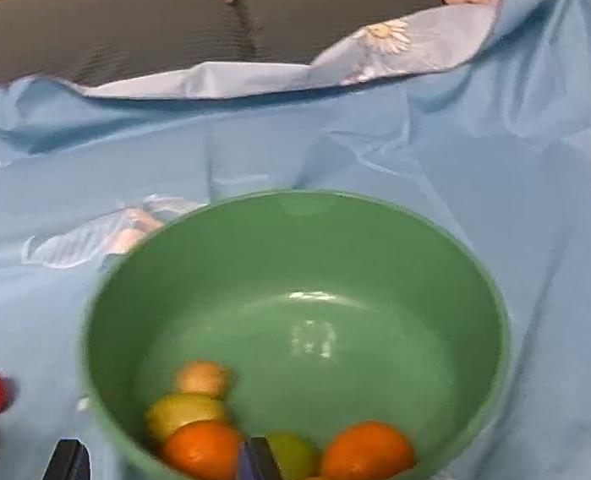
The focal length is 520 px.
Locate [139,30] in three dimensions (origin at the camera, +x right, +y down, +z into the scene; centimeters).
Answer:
(-18.6, -27.9, 61.8)

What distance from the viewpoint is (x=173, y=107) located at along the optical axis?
24.96 inches

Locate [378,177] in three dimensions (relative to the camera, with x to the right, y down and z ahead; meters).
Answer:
(0.081, -0.061, 0.497)

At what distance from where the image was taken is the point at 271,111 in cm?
63.1

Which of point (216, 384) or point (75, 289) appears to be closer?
point (216, 384)

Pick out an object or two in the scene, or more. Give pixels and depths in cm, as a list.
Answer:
- green bowl (298,238): 33.1 cm

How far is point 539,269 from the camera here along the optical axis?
0.392 metres

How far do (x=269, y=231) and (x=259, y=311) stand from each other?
0.051 meters

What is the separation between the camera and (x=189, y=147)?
55.8 centimetres

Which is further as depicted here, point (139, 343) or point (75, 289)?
point (75, 289)

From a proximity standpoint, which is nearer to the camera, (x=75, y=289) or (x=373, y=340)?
(x=373, y=340)

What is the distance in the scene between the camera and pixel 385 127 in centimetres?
53.9

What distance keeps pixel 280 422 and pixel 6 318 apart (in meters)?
0.232

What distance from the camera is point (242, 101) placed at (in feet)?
2.097

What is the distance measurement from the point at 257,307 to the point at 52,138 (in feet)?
1.396

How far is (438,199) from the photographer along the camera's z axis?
0.469 meters

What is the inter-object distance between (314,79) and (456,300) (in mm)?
408

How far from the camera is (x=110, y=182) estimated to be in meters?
0.515
